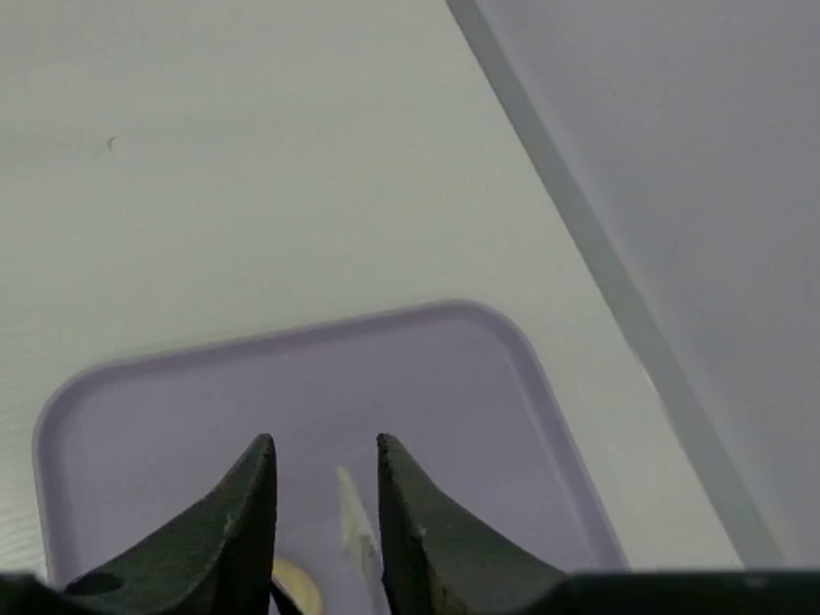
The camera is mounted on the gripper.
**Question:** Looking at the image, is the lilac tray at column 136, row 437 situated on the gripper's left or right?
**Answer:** left

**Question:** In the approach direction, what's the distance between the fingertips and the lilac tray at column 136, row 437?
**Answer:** 7.9 centimetres

